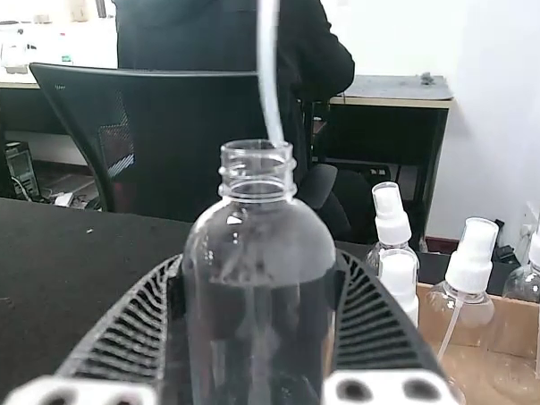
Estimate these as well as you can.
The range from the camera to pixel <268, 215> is 10.8 cm.
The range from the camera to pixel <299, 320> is 11.1 cm.
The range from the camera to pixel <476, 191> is 157.8 cm.
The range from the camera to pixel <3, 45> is 200.6 cm.
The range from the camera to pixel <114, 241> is 46.4 cm.
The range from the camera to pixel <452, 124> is 156.6 cm.
